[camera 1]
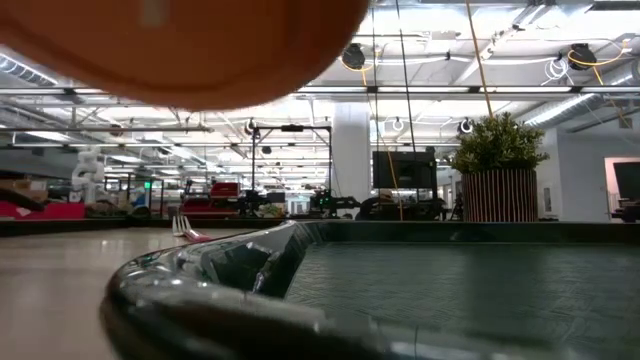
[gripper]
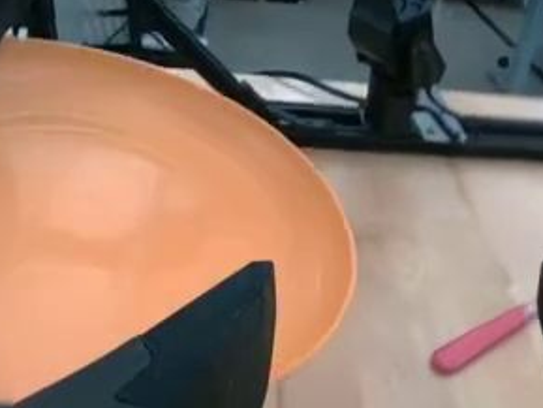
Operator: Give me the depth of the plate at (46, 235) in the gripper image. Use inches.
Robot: 12.5 inches
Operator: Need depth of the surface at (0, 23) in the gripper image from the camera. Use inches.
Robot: 12.4 inches
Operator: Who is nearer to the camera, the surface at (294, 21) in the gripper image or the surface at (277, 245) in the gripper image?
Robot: the surface at (277, 245) in the gripper image
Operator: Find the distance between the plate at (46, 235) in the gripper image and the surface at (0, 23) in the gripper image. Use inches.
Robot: 4.2 inches
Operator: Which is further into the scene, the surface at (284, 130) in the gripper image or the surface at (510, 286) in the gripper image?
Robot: the surface at (284, 130) in the gripper image
